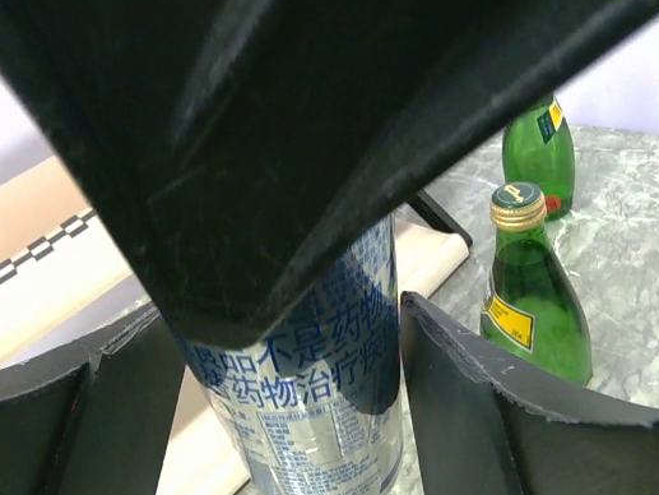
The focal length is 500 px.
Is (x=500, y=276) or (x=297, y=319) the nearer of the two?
(x=297, y=319)

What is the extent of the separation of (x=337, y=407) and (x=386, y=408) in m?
0.020

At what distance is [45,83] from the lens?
43mm

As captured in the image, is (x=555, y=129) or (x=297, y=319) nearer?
(x=297, y=319)

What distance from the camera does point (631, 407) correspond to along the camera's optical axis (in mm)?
71

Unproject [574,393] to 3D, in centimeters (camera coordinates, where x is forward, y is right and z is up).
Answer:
(7.8, 3.8, -2.3)

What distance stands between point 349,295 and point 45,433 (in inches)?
2.04

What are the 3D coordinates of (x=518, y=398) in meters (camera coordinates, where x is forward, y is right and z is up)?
(0.074, 0.028, -0.022)

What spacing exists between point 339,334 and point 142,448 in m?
0.053

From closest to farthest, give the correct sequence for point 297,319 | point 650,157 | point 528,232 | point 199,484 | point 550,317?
point 297,319, point 528,232, point 550,317, point 199,484, point 650,157

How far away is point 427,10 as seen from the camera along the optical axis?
4.6 cm

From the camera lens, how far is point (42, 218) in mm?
351

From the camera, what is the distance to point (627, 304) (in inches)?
16.52

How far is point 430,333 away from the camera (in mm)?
112

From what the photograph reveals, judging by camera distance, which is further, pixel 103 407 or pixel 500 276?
pixel 500 276

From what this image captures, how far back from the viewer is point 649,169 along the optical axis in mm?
547

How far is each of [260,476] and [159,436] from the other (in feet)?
0.095

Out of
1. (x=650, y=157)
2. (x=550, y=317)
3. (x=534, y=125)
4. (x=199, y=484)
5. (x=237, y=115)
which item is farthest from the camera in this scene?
(x=650, y=157)

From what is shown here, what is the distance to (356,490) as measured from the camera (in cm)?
13.3

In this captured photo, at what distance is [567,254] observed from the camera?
48.5 cm

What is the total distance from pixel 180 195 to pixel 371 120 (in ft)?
0.075

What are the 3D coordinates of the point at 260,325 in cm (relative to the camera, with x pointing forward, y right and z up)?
(7.2, -1.0, -1.1)

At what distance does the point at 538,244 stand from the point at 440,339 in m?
0.199
